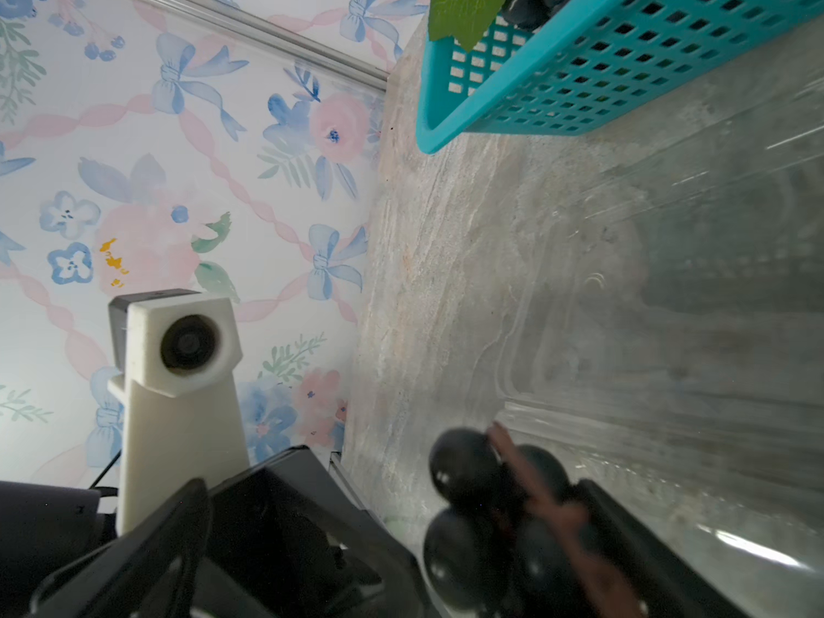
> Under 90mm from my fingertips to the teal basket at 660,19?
Nope.
